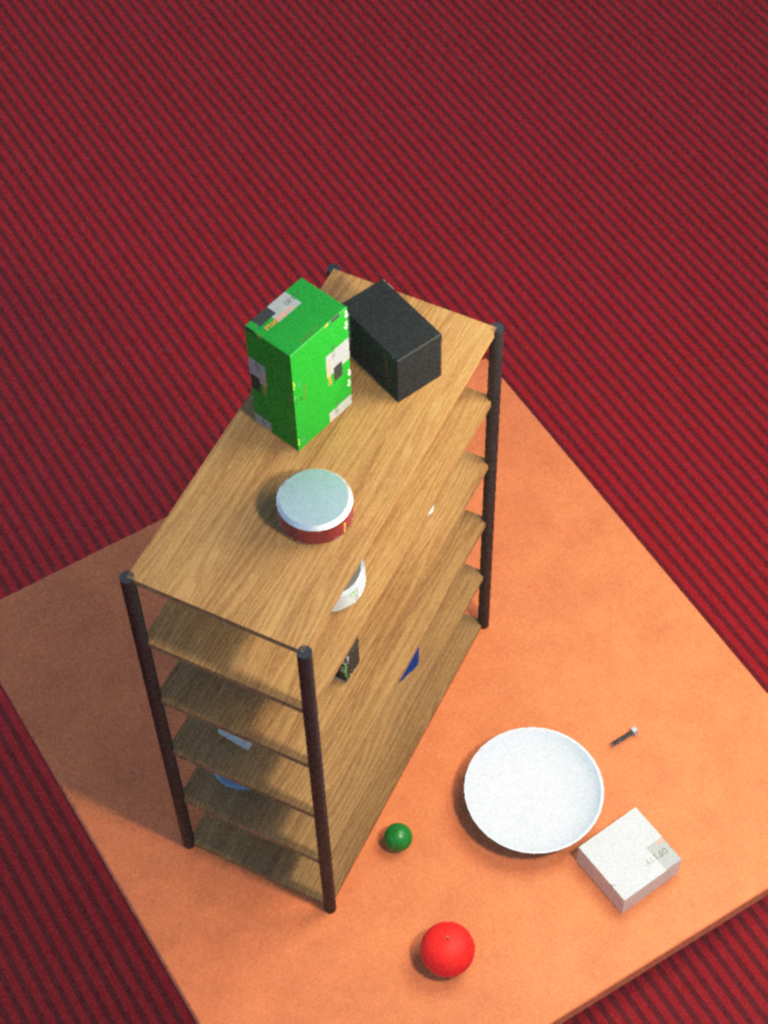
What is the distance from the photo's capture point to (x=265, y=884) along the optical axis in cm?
264.4

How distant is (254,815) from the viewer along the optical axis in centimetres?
254.5

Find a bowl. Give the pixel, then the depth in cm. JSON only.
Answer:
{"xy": [534, 790], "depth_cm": 271.3}

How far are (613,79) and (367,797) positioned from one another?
230.8cm

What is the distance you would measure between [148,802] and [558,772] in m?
0.58

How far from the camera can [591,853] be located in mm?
2613

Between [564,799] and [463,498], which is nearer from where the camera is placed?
[463,498]

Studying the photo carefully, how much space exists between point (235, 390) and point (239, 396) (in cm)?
1.8

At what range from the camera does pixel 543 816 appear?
8.826 ft

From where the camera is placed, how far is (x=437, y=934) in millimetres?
2530

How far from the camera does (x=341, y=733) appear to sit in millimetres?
2461

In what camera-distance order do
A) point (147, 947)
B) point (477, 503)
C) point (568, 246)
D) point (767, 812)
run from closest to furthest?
point (767, 812)
point (477, 503)
point (147, 947)
point (568, 246)

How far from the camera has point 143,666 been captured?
2.27m

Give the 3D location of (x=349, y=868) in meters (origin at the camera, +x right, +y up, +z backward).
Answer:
(-0.047, -0.488, -2.645)

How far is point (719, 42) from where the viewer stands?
4.52 m

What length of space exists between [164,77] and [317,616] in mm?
2685

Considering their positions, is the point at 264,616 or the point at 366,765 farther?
the point at 366,765

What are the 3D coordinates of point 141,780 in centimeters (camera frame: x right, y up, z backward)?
(-34.4, -38.0, -273.8)
